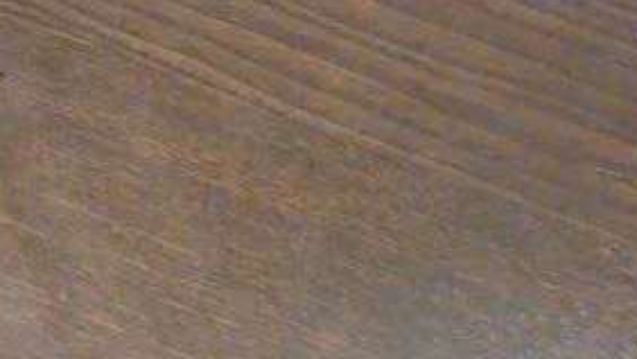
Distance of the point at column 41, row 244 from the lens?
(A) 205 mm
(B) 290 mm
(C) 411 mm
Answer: A
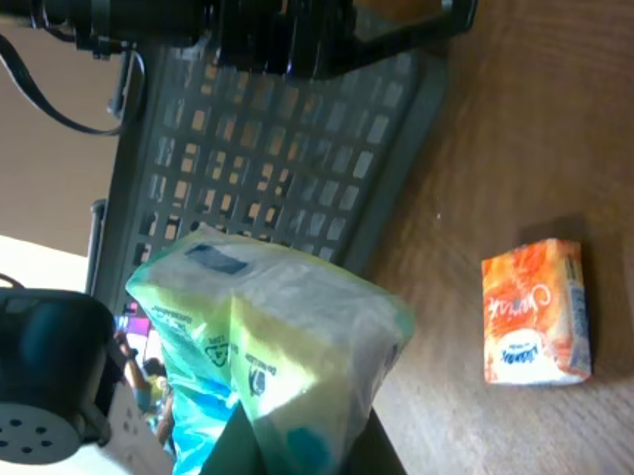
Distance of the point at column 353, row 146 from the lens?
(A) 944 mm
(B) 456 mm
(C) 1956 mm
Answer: B
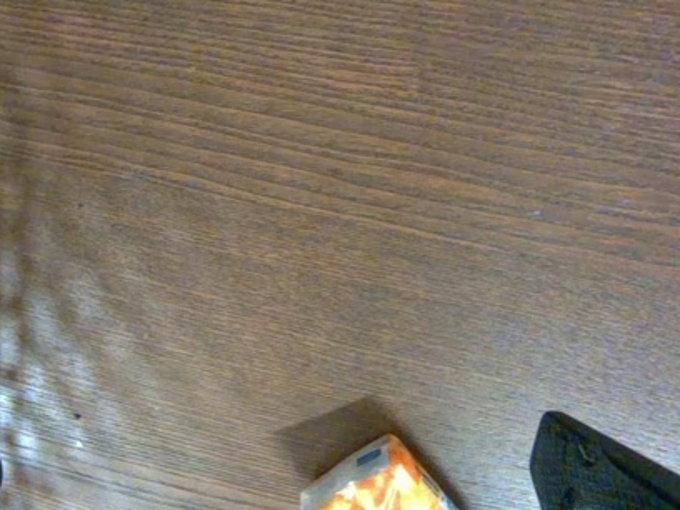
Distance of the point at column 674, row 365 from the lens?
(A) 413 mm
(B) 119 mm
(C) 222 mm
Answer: C
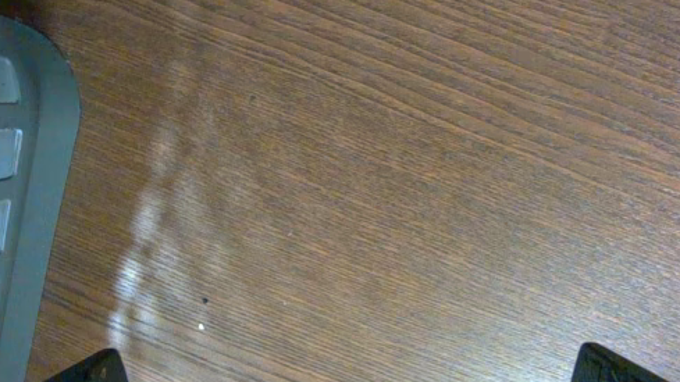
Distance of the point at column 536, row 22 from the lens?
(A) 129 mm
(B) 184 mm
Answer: B
